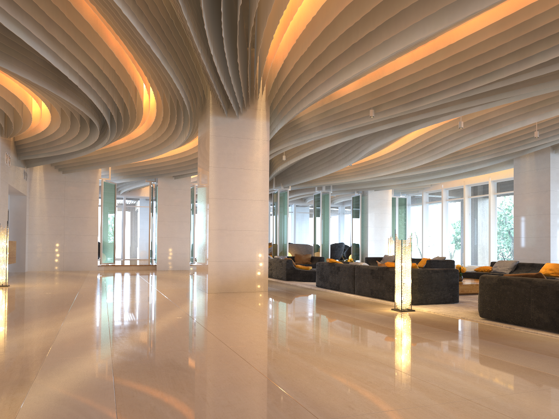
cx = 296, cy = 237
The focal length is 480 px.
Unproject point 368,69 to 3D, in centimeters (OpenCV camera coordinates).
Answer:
(111, -261, 749)

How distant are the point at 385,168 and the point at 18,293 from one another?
464 inches

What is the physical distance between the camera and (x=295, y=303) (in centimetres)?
790

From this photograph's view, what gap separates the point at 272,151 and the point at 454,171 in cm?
697

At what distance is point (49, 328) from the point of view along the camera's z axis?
5358 mm

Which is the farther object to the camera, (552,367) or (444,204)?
(444,204)

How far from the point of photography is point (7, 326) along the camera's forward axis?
5.44 meters

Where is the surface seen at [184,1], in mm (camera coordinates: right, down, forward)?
(-1229, -2586, 5312)

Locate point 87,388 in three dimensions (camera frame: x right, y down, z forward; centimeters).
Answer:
(-134, 97, 311)

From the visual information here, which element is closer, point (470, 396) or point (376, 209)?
point (470, 396)

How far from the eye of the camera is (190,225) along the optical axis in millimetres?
19780

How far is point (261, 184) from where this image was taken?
997 cm

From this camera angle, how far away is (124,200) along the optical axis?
25082 millimetres

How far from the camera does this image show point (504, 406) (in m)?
2.82

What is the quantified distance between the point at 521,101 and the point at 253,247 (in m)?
6.11

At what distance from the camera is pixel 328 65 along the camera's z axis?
24.9 feet

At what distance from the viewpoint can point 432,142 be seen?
42.5 feet

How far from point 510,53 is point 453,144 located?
18.7ft

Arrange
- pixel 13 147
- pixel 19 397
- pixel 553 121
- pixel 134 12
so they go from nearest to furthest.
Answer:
pixel 19 397
pixel 134 12
pixel 553 121
pixel 13 147

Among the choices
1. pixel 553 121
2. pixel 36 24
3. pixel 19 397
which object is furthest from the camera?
pixel 553 121

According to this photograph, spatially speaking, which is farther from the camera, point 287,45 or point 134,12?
point 287,45

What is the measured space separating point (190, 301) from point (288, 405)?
548 cm

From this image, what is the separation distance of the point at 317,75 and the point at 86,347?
18.5 feet
